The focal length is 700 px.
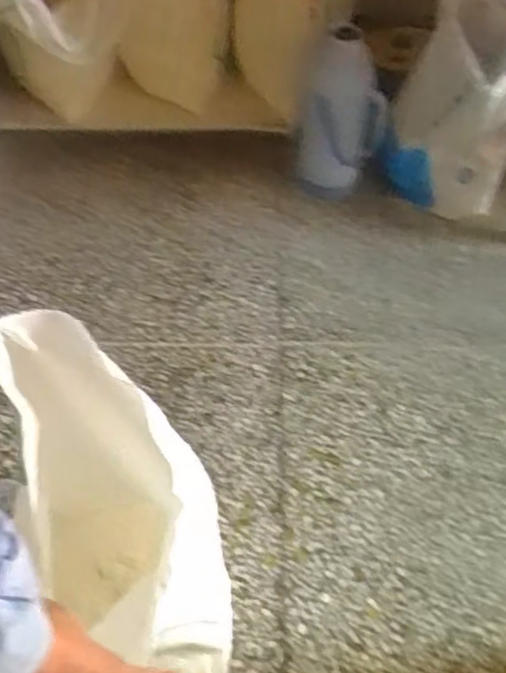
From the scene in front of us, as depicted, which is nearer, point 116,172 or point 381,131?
point 381,131

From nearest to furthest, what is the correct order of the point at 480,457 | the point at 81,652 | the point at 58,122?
the point at 81,652 < the point at 480,457 < the point at 58,122

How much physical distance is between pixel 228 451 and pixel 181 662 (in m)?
0.432

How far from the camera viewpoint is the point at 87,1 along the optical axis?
154.5 centimetres

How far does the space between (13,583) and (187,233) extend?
4.420ft

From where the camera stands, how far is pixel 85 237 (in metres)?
1.612

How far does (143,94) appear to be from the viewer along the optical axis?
179.4 cm

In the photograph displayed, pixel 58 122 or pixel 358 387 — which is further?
pixel 58 122

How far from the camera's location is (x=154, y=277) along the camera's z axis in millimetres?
1546

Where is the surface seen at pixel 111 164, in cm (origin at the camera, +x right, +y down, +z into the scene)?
(-36.0, -43.6, 178.7)

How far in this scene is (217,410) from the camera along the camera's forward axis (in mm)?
1353

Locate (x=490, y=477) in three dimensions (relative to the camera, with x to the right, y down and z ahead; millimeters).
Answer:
(434, 260, 1278)

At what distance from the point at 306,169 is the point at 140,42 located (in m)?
0.547

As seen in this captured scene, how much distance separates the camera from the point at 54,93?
1.736 m

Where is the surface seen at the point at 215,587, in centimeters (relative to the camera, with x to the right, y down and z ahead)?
(-5.3, 35.2, 96.0)

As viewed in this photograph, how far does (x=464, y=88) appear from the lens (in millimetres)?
1404

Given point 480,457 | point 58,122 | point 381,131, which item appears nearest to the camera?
point 480,457

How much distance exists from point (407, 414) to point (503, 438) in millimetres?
184

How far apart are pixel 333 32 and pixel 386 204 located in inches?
15.37

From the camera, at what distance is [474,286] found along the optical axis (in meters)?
1.577

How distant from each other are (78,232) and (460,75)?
88.3 centimetres

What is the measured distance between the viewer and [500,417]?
1.360 metres

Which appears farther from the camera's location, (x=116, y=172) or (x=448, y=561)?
(x=116, y=172)
